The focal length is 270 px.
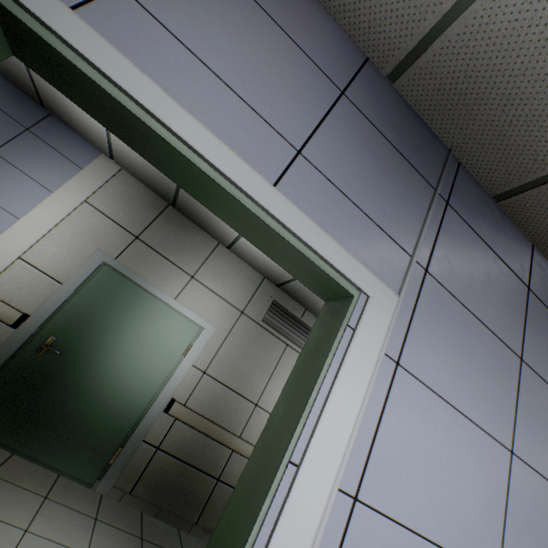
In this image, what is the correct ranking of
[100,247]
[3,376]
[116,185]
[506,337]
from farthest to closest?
[116,185]
[100,247]
[3,376]
[506,337]

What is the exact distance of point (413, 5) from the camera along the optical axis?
125cm

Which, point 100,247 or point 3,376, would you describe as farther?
point 100,247

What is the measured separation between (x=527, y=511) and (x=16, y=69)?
5.78 metres

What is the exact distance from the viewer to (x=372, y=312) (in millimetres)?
1093

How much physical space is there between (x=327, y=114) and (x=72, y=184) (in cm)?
371

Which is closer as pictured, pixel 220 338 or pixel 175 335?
pixel 175 335

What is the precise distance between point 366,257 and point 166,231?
11.4 ft

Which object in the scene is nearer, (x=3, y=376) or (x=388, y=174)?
(x=388, y=174)

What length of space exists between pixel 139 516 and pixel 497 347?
3.89m

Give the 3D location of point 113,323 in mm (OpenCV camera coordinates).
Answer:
(-2021, 620, 3449)

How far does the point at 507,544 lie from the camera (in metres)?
1.16

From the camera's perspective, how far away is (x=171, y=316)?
376 centimetres

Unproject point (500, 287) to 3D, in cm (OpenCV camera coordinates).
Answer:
(130, 8, 157)

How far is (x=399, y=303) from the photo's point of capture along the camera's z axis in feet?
3.82

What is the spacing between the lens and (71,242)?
3451 mm

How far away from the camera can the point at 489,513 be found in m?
1.15

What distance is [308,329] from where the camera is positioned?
4.65 meters

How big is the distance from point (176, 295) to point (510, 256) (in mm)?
3590

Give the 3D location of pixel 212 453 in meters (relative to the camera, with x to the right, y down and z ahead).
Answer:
(-0.81, 2.38, 3.63)

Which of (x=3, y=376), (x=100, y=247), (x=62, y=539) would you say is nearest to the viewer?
(x=62, y=539)

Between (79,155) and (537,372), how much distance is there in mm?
5123

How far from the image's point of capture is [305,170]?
1.12m
